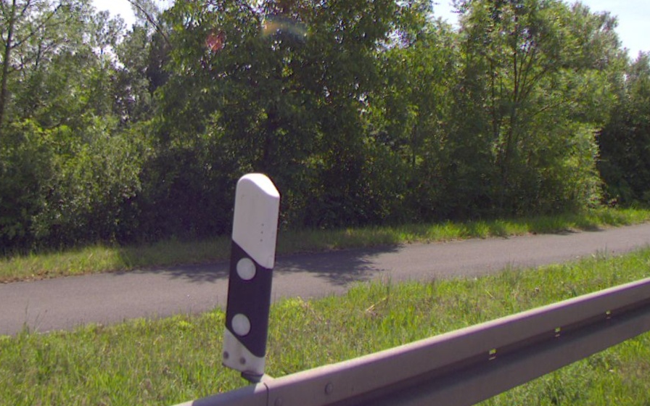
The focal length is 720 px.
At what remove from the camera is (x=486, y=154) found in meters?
17.7

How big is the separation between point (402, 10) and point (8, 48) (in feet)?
23.5

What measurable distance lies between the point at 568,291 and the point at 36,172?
6721mm

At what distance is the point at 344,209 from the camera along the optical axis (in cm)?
1417

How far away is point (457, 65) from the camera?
1549cm

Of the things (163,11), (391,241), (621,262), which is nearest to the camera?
(621,262)

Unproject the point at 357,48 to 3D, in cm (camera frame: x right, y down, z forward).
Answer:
(50, -240, 1186)

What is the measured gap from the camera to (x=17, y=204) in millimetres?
9628

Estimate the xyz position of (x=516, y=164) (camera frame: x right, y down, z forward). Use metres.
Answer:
(4.15, -0.86, 17.24)

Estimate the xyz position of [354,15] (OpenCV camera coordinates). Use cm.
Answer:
(49, -310, 1256)

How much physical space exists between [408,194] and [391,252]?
4.66 meters

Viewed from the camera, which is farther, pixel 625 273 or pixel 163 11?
pixel 163 11

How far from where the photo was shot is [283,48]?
10.9 meters

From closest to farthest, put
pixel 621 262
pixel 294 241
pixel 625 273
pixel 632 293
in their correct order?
pixel 632 293, pixel 625 273, pixel 621 262, pixel 294 241

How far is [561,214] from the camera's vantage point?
51.9 feet

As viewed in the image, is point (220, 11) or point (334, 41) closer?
point (220, 11)

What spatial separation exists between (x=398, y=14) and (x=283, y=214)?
4053 millimetres

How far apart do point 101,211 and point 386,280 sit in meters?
4.62

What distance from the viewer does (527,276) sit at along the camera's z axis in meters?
8.81

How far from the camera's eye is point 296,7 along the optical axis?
1172cm

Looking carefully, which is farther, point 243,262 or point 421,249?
point 421,249

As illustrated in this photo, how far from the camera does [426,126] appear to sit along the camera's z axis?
51.3 ft

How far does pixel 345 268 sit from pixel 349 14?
5.38 metres
